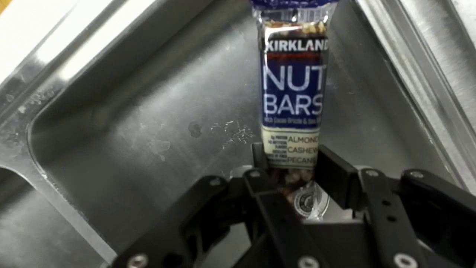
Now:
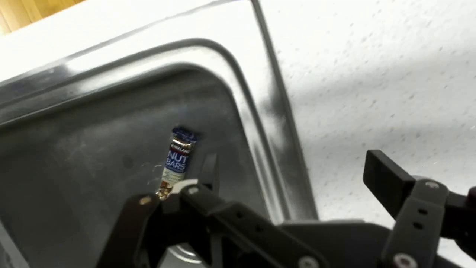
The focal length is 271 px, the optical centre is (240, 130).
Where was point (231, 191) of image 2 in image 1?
[323, 126]
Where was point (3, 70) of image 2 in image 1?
[37, 26]
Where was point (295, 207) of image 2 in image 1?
[450, 72]
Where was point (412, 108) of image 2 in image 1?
out of view
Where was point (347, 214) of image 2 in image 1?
out of view
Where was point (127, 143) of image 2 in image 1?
[188, 107]
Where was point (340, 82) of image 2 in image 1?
out of view
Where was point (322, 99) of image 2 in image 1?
out of view
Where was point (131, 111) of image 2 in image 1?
[183, 66]
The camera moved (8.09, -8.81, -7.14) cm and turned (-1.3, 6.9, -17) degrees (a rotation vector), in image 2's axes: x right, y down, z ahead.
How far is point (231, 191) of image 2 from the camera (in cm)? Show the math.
Match in image 1: (323, 126)
Lens distortion: small
Corrected for the turn = (323, 126) rotated by (1.3, -6.9, 17) degrees = (287, 139)
Parallax in x = 287 - 231 = 56 px
Pixels from centre = 287 - 240 = 47 px
Depth = (focal length * move right - pixels from centre * move ahead) / parallax = (271 * 8.09 - 47 * (-7.14)) / 56 = (2192.39 - (-335.58)) / 56 = 2527.97 / 56 = 45.1 cm
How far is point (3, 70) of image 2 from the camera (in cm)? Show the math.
Match in image 1: (37, 26)
Lens distortion: small
Corrected for the turn = (37, 26) rotated by (1.3, -6.9, 17) degrees = (25, -58)
Parallax in y = -58 - 70 = -128 px
Pixels from centre = -58 - 130 = -188 px
Depth = (focal length * move down - pixels from centre * move ahead) / parallax = (271 * (-8.81) - (-188) * (-7.14)) / (-128) = (-2387.51 - 1342.32) / (-128) = -3729.83 / (-128) = 29.1 cm
